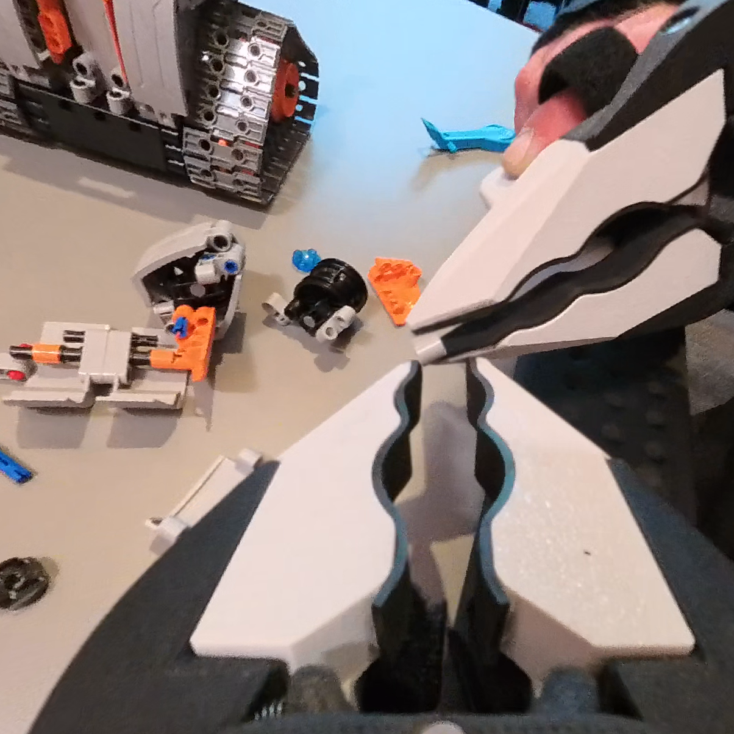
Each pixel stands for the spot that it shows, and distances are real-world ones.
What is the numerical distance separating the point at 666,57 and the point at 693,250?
56 mm

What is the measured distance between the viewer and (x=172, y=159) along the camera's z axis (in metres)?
0.293

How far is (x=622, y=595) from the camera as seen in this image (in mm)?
61

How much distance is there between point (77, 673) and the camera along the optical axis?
6.3 centimetres

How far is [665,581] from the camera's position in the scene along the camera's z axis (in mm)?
62

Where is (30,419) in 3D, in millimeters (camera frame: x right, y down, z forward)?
(-125, 23, 211)

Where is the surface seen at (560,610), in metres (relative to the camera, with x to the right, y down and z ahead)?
(0.027, 0.034, 0.060)

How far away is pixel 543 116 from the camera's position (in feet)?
0.493

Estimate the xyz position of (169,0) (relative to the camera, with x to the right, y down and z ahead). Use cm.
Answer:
(-7.6, -14.7, 23.5)

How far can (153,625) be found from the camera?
0.068m

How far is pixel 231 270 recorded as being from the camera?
8.68 inches

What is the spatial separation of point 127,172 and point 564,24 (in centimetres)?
23.8

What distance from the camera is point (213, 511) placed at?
86 mm

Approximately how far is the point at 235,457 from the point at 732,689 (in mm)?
188

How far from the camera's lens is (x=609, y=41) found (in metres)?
0.135
